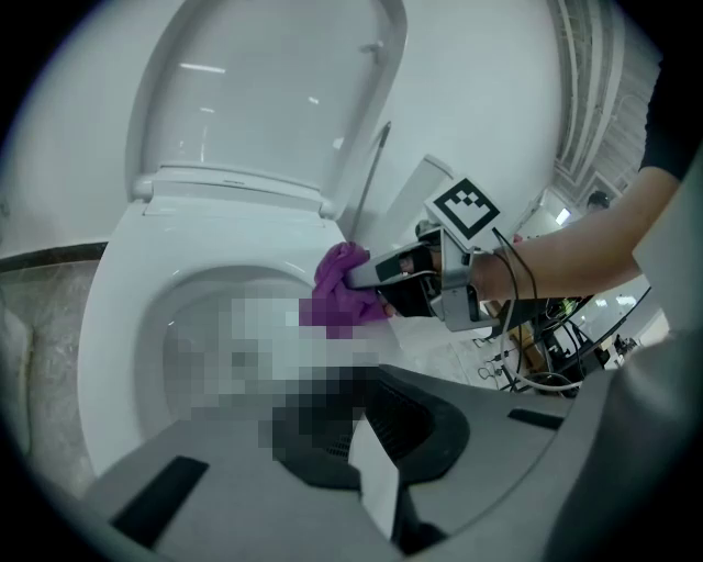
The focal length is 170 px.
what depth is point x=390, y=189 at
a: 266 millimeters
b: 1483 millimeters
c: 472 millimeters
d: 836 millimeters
d

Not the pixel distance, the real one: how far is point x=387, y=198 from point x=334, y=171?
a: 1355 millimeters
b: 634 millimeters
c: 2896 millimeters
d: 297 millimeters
b

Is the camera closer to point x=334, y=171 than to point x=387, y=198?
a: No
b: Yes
b

